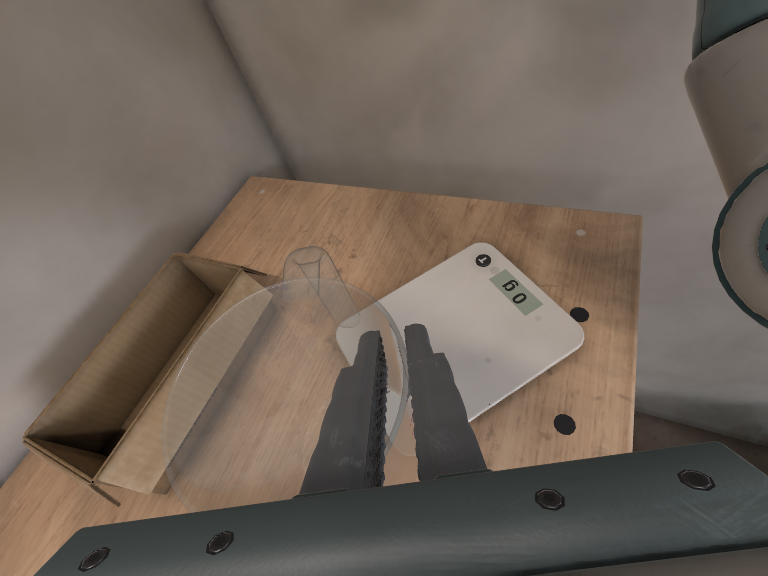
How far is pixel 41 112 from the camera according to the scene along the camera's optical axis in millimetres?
397

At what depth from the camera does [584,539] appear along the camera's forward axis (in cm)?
5.5

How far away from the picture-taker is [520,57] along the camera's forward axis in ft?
1.477

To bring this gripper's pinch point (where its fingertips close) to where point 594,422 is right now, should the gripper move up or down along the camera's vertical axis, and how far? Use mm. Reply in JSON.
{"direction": "down", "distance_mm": 89}

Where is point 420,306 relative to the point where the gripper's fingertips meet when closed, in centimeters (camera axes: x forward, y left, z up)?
(21.6, -3.5, 1.2)

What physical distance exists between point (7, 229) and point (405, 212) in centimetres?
45.7

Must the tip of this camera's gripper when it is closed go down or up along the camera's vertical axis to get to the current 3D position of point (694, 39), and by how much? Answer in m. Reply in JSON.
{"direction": "up", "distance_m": 0.177}

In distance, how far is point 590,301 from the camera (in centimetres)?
40.0

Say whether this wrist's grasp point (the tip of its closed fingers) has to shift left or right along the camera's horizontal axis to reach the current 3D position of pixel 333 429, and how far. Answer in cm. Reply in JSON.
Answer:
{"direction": "left", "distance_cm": 2.2}

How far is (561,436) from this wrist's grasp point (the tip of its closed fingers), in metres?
0.224

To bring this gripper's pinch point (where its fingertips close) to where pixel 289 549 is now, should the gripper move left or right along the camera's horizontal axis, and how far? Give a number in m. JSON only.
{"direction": "left", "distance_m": 0.023}

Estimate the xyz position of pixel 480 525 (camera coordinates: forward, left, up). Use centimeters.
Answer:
(6.0, -1.6, -3.9)

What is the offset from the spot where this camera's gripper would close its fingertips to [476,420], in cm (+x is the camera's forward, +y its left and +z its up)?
(15.1, -8.3, -9.5)

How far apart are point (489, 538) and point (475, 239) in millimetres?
449

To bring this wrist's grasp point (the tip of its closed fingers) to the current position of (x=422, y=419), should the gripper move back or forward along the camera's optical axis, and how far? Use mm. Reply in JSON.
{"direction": "back", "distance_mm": 93}

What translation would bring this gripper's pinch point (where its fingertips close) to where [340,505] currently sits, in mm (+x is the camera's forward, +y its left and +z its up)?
(-136, 15, -8)

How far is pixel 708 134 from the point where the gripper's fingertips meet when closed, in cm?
21.5

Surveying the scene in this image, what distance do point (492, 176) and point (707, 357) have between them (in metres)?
0.632

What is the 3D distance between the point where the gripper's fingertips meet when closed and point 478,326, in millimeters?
209

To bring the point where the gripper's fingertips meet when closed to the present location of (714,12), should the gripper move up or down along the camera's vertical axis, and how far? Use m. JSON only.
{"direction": "up", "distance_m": 0.180}
